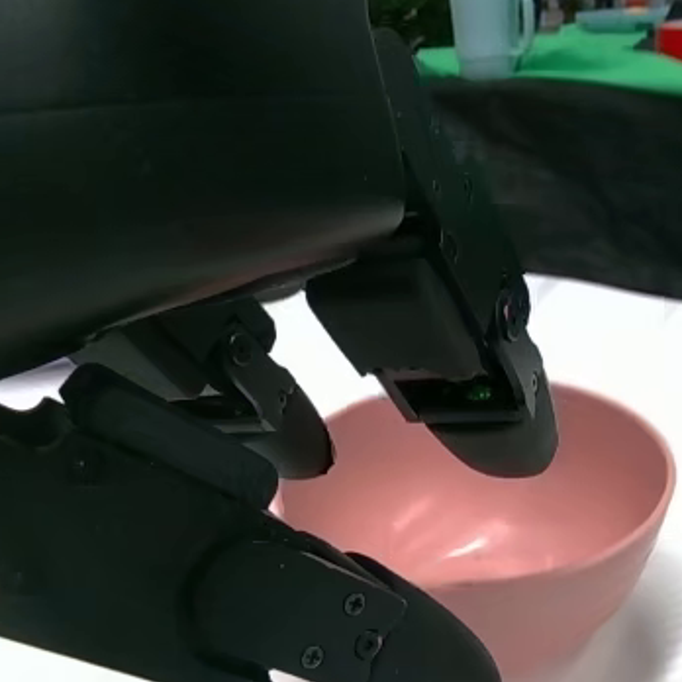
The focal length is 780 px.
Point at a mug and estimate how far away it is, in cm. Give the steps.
Position in the image: (488, 18)
Edge pixels: (452, 34), (536, 25)
Size in the image = √((536 - 452)² + (34 - 25)²) = 84 px
Physical size ≈ 8.7 cm
Distance = focal length · physical size / size in the image = 780 · 8.7 / 84 = 80.8 cm
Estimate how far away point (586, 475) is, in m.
0.26
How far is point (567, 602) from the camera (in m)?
0.19
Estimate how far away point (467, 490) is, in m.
0.28
